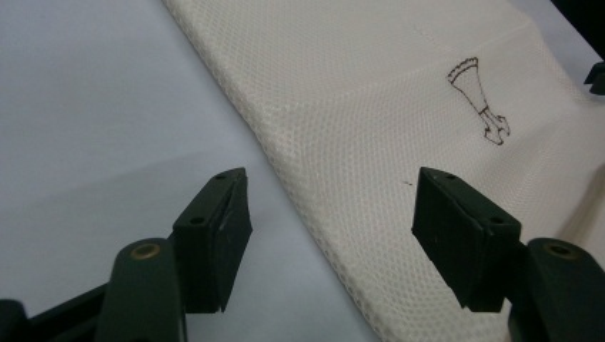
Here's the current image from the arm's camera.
Query: nearer the camera? the spot at pixel [444, 134] or the spot at pixel [193, 240]
Result: The spot at pixel [193, 240].
Query: nearer the camera? the spot at pixel [129, 173] or the spot at pixel [390, 271]
Result: The spot at pixel [129, 173].
Query: nearer the camera? the spot at pixel [258, 228] or the spot at pixel [484, 271]
Result: The spot at pixel [484, 271].
Query: Looking at this photo, what's the depth of the spot at pixel [261, 314] (cm)?
Result: Roughly 13.2 cm.
Query: Estimate the true distance between the spot at pixel [258, 228] and the spot at pixel [261, 314]. Report lengths in cm.
Result: Roughly 3.7 cm.
Query: Say how far the spot at pixel [390, 271] is from the spot at pixel [444, 134]. Report lengths in cm.
Result: Roughly 12.3 cm.
